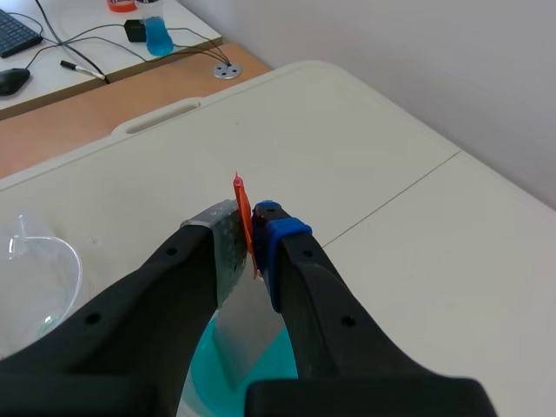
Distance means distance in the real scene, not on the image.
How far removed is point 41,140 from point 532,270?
2.781ft

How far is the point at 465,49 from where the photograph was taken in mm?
484

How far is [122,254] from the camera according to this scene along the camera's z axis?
1.036ft

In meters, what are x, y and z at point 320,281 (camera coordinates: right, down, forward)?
(0.008, 0.017, 0.078)

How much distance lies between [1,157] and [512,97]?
896 millimetres

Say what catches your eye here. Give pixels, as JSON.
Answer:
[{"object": "thin orange handle", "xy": [244, 217]}]

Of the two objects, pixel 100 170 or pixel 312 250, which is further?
pixel 100 170

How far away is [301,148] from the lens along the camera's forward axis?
0.404 metres

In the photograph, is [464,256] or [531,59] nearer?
[464,256]

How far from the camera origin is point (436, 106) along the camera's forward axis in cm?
56.3

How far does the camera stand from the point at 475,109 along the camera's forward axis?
513 millimetres

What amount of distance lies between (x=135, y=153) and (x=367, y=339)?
38.6 cm

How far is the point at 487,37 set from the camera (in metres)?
0.455

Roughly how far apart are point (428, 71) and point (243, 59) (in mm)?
517

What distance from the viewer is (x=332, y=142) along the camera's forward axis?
1.351ft

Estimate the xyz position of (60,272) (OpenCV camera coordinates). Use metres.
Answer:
(-0.198, 0.058, 0.298)

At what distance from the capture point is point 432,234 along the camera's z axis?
339 millimetres

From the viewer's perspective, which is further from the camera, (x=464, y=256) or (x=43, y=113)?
(x=43, y=113)
